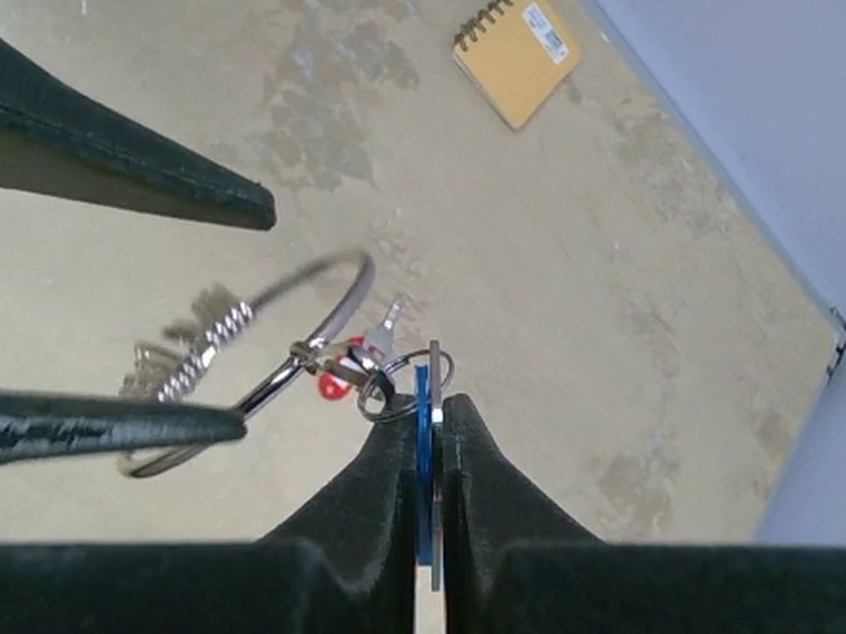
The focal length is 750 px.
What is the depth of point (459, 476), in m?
0.098
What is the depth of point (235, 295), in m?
0.480
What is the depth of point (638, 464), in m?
0.635
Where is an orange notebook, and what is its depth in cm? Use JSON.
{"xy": [514, 48], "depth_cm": 59.5}
